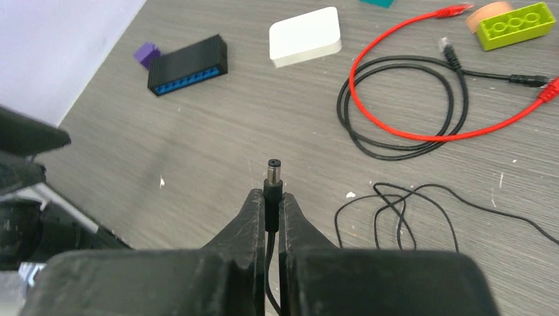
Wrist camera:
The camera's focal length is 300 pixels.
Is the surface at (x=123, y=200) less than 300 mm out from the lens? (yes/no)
no
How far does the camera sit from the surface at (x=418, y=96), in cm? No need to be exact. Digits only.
37
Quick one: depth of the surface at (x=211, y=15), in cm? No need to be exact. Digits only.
57
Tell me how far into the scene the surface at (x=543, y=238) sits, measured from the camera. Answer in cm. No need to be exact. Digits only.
27
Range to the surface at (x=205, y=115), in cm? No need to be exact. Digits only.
47
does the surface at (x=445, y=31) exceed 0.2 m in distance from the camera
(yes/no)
yes
